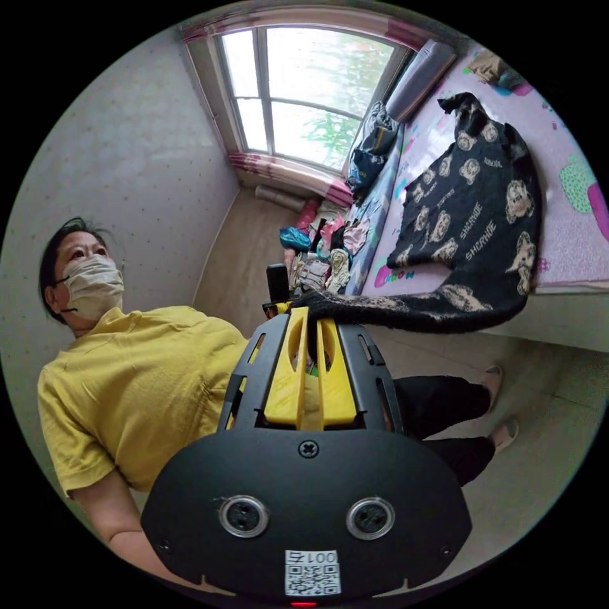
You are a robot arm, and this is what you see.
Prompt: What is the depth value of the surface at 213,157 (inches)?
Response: Approx. 85.9 in.

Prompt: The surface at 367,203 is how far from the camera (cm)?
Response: Approx. 141.5 cm.

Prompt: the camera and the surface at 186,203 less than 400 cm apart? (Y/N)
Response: Y.

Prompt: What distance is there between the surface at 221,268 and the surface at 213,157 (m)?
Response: Approx. 2.206 m.

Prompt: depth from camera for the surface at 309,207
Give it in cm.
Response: Approx. 314.4 cm.

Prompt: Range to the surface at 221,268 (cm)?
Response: Approx. 355.1 cm.

